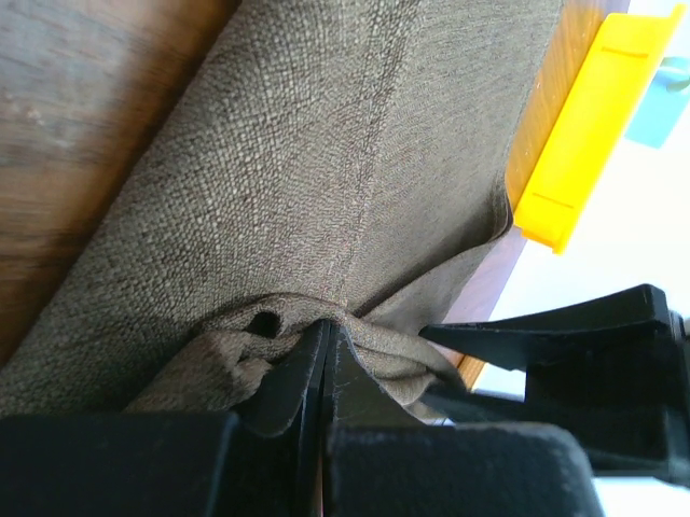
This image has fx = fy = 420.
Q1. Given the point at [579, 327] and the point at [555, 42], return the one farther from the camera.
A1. The point at [555, 42].

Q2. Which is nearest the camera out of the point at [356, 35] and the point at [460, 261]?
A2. The point at [356, 35].

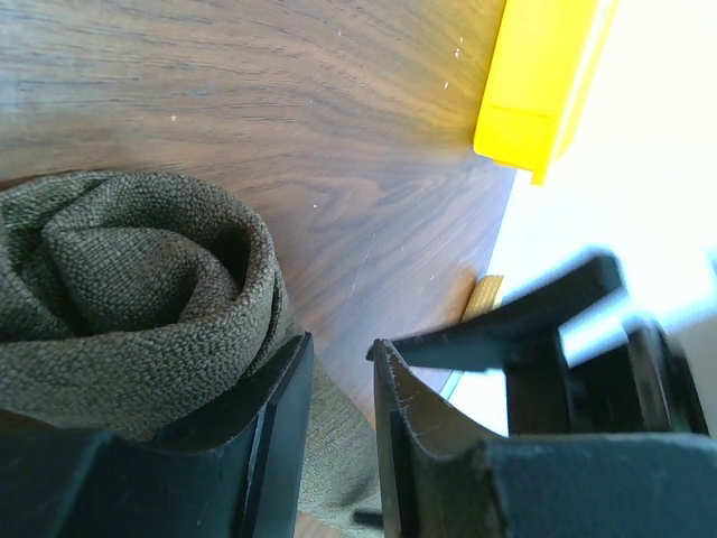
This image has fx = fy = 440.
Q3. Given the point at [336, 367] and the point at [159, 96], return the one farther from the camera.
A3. The point at [336, 367].

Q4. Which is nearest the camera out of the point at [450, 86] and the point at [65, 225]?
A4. The point at [65, 225].

